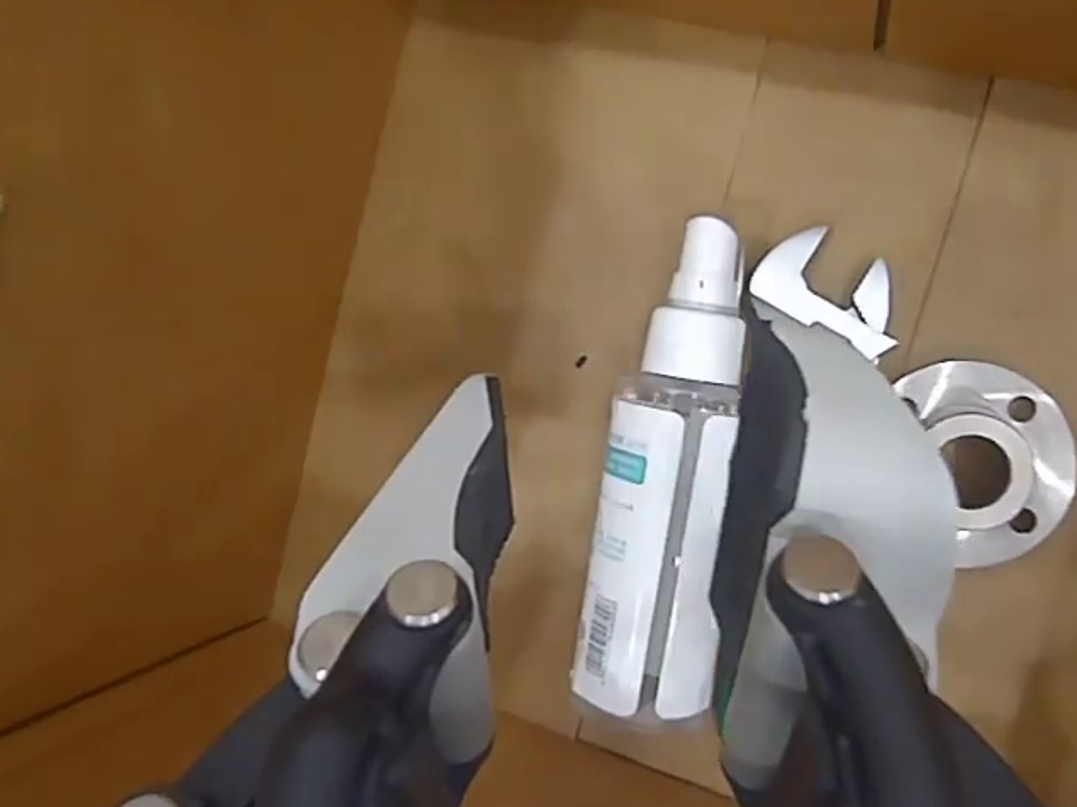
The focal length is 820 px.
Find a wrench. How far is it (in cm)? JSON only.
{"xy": [796, 282], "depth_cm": 22.6}
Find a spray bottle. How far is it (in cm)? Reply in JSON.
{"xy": [648, 531], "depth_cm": 20.0}
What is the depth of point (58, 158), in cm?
16.2
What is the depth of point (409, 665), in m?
0.077
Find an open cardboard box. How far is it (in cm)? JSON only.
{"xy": [82, 39], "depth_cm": 15.9}
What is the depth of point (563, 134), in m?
0.248
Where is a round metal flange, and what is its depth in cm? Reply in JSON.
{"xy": [1013, 455], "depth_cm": 20.4}
